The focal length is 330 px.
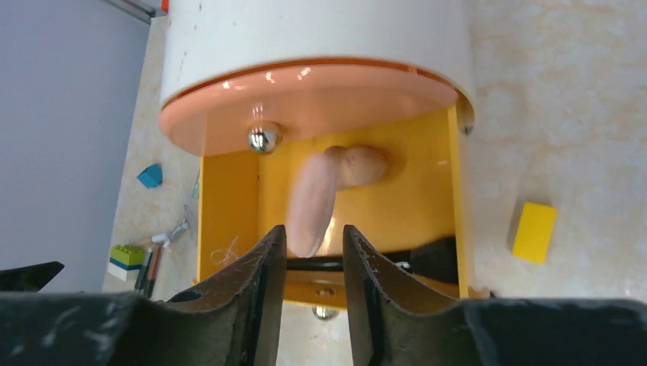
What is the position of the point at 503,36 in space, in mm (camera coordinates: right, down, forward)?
(183, -152, 332)

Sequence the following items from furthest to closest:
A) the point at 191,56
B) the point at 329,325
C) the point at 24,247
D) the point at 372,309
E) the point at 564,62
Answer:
the point at 24,247 > the point at 329,325 > the point at 564,62 > the point at 191,56 > the point at 372,309

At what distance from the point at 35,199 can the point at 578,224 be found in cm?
83.4

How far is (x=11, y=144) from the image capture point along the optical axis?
1.885 feet

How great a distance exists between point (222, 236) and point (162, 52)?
0.520 m

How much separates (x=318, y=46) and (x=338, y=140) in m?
0.152

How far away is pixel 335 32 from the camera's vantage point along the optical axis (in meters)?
0.151

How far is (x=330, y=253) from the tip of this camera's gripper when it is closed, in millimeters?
153

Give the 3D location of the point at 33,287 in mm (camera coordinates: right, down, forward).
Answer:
(-330, 117, 371)

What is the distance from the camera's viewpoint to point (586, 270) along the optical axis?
0.922 ft

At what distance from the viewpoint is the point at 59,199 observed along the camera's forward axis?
2.116ft

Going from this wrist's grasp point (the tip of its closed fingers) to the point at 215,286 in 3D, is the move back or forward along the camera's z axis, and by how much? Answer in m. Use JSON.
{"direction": "back", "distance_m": 0.069}

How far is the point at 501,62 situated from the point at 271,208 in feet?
0.911

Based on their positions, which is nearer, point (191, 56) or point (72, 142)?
point (191, 56)

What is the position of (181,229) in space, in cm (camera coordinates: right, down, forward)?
(-24.1, 7.4, 55.5)

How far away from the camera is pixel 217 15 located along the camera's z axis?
0.564 feet

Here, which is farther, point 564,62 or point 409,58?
point 564,62

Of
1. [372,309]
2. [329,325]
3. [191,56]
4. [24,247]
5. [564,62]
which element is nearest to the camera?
[372,309]

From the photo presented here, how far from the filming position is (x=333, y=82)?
0.157 meters

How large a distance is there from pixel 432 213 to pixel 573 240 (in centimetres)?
14.3

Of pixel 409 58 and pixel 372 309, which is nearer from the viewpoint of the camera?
pixel 372 309

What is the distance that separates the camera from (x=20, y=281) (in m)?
0.362

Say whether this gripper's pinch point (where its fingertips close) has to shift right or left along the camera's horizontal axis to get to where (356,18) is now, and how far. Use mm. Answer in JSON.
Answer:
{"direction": "right", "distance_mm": 19}

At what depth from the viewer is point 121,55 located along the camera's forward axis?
69.9 cm

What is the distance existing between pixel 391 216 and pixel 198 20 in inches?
7.62

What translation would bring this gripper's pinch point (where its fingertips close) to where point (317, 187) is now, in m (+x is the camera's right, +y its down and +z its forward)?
(0.000, -0.019, 0.059)

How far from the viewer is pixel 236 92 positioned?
16.6cm
